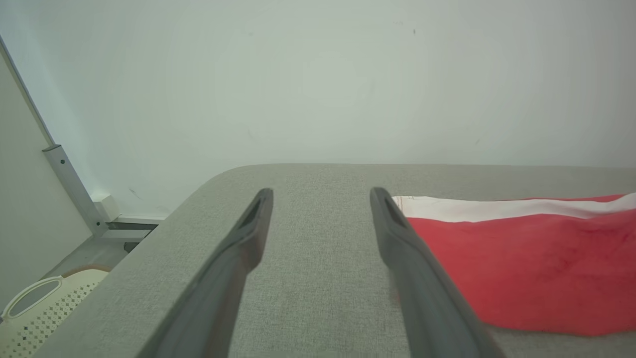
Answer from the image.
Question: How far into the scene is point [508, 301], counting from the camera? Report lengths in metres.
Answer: ~0.191 m

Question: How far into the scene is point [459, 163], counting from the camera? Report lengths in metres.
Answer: ~0.636 m

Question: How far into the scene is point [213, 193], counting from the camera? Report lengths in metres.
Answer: ~0.442 m

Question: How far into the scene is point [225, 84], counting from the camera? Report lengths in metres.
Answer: ~0.629 m

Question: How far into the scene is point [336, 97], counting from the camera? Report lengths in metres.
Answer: ~0.608 m

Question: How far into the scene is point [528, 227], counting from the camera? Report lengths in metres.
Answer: ~0.243 m

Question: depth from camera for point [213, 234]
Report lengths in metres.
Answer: ~0.324 m

